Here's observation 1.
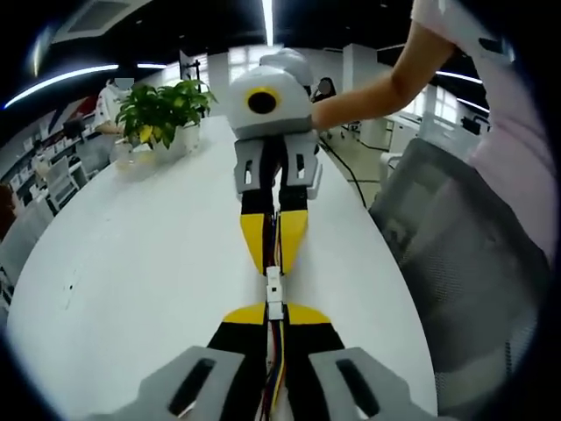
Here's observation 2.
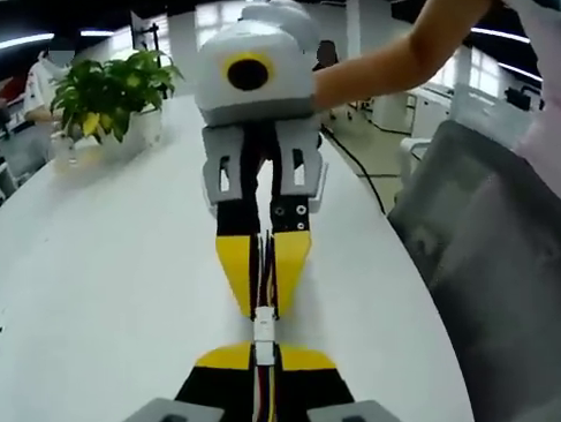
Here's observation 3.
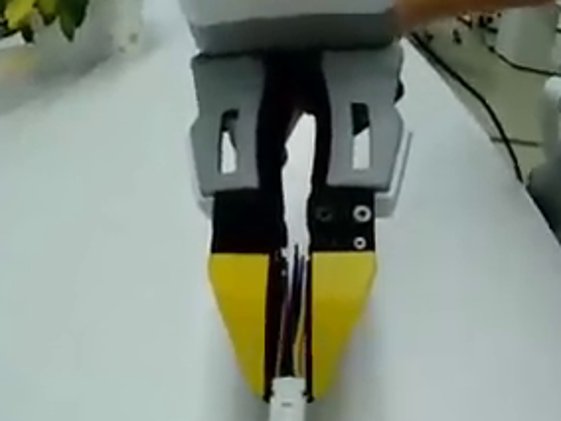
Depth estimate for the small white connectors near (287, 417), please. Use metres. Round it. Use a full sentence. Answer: In camera coordinates, the small white connectors near (287, 417) have a depth of 0.12 meters.
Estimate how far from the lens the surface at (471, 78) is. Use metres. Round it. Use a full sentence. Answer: From the lens, the surface at (471, 78) is about 2.92 meters away.
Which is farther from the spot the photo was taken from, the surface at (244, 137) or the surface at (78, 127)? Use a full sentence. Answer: Out of the surface at (244, 137) and the surface at (78, 127), the one further from the camera is the surface at (78, 127).
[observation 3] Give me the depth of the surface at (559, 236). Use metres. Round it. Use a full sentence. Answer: Measured from the camera, the surface at (559, 236) is 0.29 meters away.
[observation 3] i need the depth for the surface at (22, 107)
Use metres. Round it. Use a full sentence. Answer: The distance from the camera to the surface at (22, 107) is 0.51 meters.
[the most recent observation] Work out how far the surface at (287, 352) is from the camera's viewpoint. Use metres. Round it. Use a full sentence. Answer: Looking through the camera, the surface at (287, 352) is about 0.14 meters away.
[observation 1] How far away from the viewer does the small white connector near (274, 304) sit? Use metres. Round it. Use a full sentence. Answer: The small white connector near (274, 304) lies at roughly 0.11 meters from the camera.
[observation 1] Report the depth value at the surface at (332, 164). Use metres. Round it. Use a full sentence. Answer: The depth at the surface at (332, 164) is 0.51 meters.
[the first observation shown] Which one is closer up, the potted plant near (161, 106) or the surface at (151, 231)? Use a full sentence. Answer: Of the two, the potted plant near (161, 106) and the surface at (151, 231), the one nearest the camera is the surface at (151, 231).
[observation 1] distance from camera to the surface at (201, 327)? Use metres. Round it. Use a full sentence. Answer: Measured from the camera, the surface at (201, 327) is 0.17 meters away.
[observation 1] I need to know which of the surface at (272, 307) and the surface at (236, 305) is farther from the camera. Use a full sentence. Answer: Comparing the surface at (236, 305) and the surface at (272, 307), the more distant object is the surface at (236, 305).
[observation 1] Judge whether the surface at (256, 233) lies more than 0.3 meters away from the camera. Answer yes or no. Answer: No.
